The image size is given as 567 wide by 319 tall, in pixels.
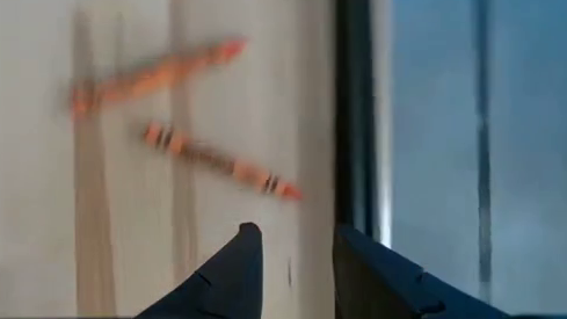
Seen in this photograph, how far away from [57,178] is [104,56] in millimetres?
60

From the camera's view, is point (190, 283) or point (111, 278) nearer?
point (190, 283)

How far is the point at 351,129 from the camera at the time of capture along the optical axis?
8.81 inches

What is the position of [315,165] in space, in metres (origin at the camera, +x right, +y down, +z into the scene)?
(0.019, 0.004, 0.223)

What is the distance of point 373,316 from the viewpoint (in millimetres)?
75

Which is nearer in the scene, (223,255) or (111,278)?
(223,255)

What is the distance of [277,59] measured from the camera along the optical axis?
0.214 meters

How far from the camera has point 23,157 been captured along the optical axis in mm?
157

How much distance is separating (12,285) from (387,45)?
0.761 ft

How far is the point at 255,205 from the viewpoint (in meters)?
0.205

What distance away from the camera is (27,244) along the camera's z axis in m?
0.157

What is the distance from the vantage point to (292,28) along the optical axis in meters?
0.219

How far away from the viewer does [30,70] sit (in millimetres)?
160

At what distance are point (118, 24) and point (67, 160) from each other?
0.068 metres

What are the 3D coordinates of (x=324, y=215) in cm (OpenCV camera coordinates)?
(2.4, 3.3, 22.5)

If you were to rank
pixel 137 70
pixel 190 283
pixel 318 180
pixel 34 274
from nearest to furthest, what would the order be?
1. pixel 190 283
2. pixel 34 274
3. pixel 137 70
4. pixel 318 180

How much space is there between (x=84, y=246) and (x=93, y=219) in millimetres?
13

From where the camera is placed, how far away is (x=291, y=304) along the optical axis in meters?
0.213

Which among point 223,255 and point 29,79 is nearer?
point 223,255

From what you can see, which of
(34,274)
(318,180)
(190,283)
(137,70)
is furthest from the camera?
(318,180)

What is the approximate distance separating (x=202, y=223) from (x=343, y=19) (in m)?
0.146

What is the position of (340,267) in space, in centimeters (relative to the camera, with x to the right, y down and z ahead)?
(1.4, 2.7, 9.5)

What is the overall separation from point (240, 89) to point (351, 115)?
6.8 centimetres
